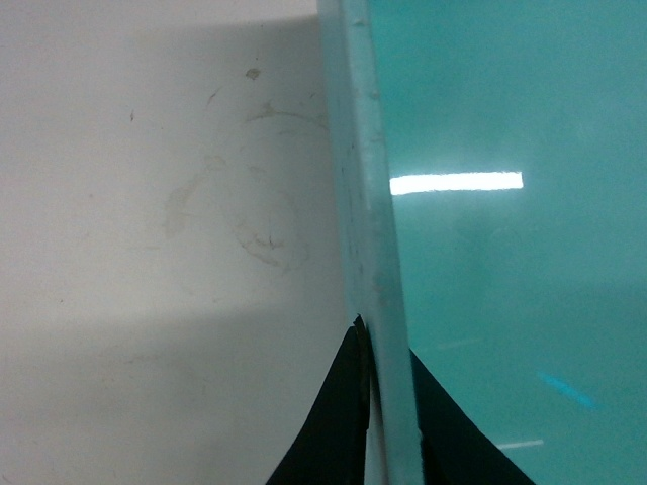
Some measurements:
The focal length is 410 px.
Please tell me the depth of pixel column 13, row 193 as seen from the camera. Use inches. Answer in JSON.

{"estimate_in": 6.1}

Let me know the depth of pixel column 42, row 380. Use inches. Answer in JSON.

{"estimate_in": 5.6}

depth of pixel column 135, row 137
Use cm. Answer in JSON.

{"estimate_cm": 16.2}

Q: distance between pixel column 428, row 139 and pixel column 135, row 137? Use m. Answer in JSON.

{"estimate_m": 0.114}

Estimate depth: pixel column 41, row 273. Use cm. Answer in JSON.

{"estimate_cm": 14.1}

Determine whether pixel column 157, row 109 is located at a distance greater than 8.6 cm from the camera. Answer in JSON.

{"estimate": true}

